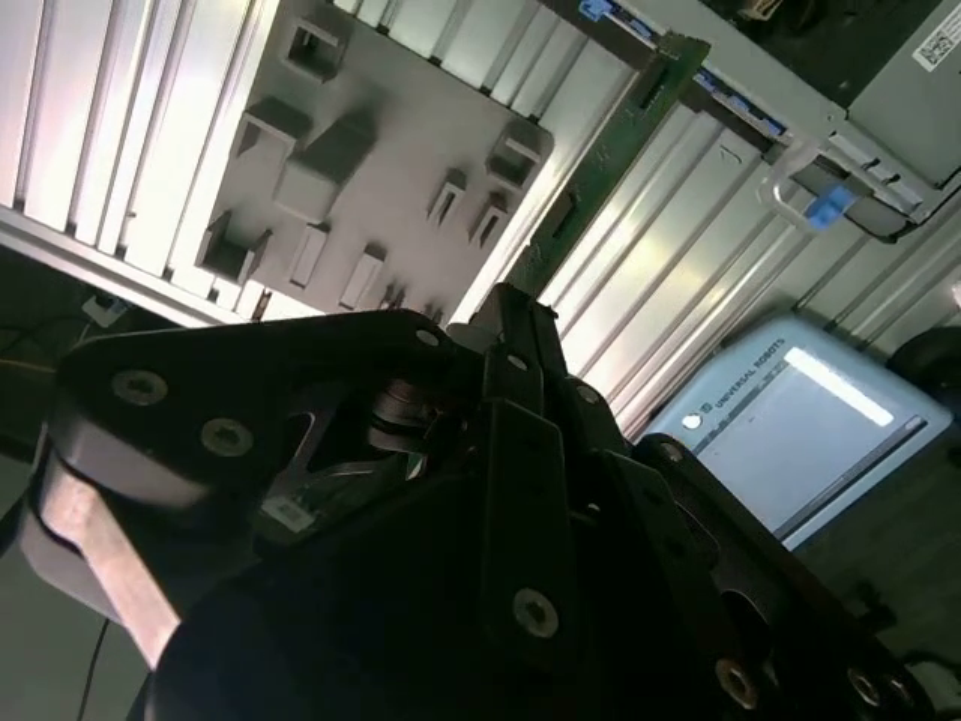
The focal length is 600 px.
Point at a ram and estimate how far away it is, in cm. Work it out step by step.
Pixel: (601, 182)
Edge pixels: (526, 290), (690, 38)
Span in the image = sqrt((690 - 526)**2 + (290 - 38)**2) = 301 px
True span ~ 8.2 cm
Depth = focal length * true span / span in the image = 600 * 8.2 / 301 = 16.3 cm
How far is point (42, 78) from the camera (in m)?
0.418
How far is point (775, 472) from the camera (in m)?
0.568
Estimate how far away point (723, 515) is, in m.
0.112
